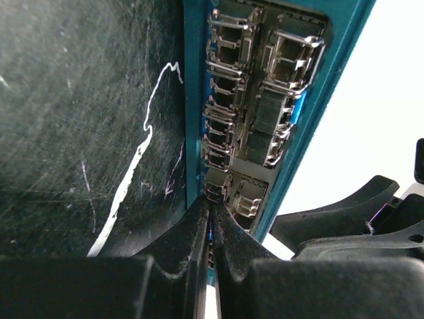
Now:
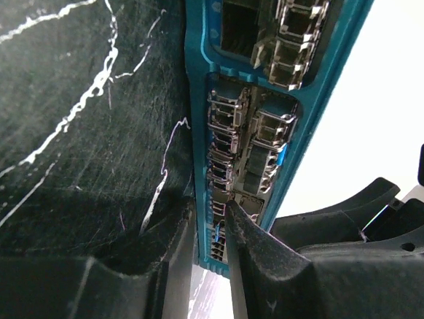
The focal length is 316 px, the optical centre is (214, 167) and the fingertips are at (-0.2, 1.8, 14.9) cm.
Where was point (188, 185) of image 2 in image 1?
[178, 164]
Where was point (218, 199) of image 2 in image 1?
[214, 181]
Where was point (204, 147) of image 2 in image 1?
[198, 109]
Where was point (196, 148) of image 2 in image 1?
[189, 113]
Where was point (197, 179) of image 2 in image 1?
[188, 158]
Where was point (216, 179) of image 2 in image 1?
[213, 149]
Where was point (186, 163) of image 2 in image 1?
[177, 130]
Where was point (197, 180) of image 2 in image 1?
[188, 160]
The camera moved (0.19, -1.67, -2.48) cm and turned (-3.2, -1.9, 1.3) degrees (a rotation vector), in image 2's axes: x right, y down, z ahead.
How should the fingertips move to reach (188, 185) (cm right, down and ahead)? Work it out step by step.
In image 1: (178, 164)
Lens distortion: small
Corrected for the turn = (178, 164) rotated by (3.2, 1.9, -1.3) degrees = (188, 147)
Parallax in y = 147 - 185 = -38 px
Pixels from centre = 147 - 167 = -20 px
Depth = (focal length * move down - pixels from centre * move ahead) / parallax = (316 * (-1.67) - (-20) * (-2.48)) / (-38) = (-527.72 - 49.6) / (-38) = -577.32 / (-38) = 15.2 cm
Right of the camera = (x - centre x) * depth / focal length = (188 - 214) * 15.2 / 316 = -1.3 cm
Down from the camera = (y - centre y) * depth / focal length = (185 - 167) * 15.2 / 316 = 0.9 cm
From the fingertips = (right, down, depth) - fingertips = (-1.3, 0.9, 15.2) - (-0.2, 1.8, 14.9) = (-1.1, -0.9, 0.3) cm
Is that point where the fingertips would close? maybe
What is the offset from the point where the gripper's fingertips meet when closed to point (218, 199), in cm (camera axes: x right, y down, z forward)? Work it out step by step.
In image 1: (214, 181)
Lens distortion: small
Corrected for the turn = (214, 181) rotated by (3.2, 1.9, -1.3) degrees = (225, 163)
Parallax in y = 163 - 199 = -36 px
Pixels from centre = 163 - 167 = -4 px
Depth = (focal length * move down - pixels from centre * move ahead) / parallax = (316 * (-1.67) - (-4) * (-2.48)) / (-36) = (-527.72 - 9.92) / (-36) = -537.64 / (-36) = 14.9 cm
Right of the camera = (x - centre x) * depth / focal length = (218 - 214) * 14.9 / 316 = 0.2 cm
Down from the camera = (y - centre y) * depth / focal length = (199 - 167) * 14.9 / 316 = 1.5 cm
From the fingertips = (right, down, depth) - fingertips = (0.2, 1.5, 14.9) - (-0.2, 1.8, 14.9) = (0.4, -0.3, 0.0) cm
Is that point where the fingertips would close? yes
